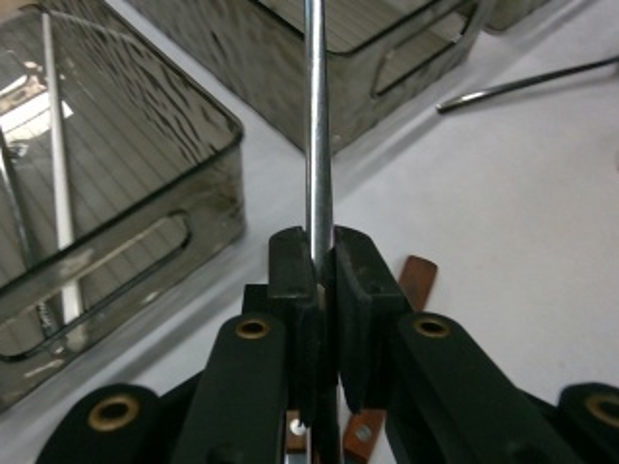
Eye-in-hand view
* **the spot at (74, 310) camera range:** 188 mm.
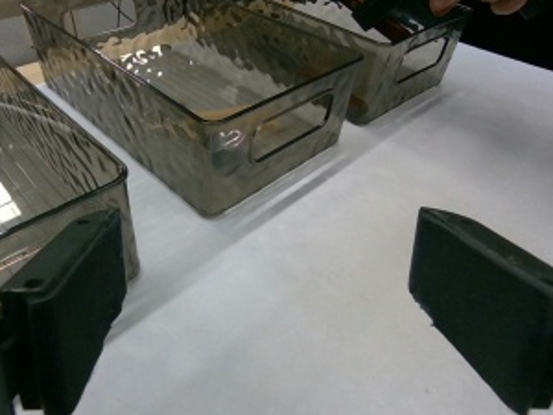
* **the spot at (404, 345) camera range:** 219 mm.
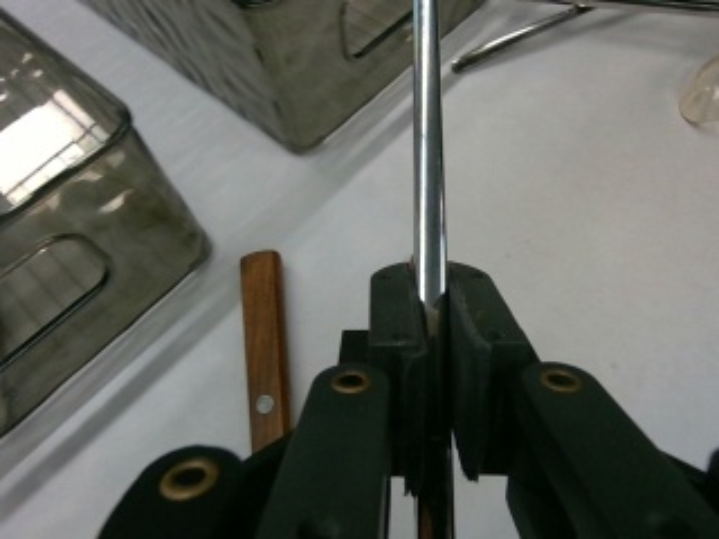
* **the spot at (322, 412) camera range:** 64 mm.
